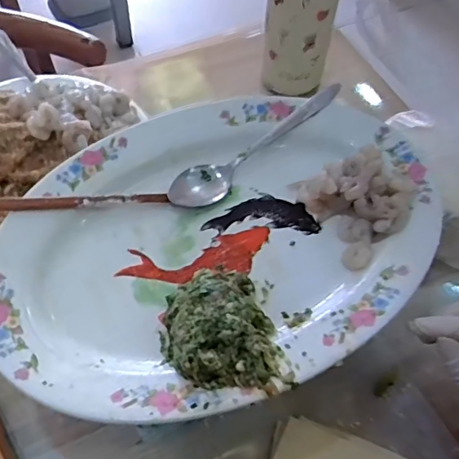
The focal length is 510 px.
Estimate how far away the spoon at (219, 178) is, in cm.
43.1
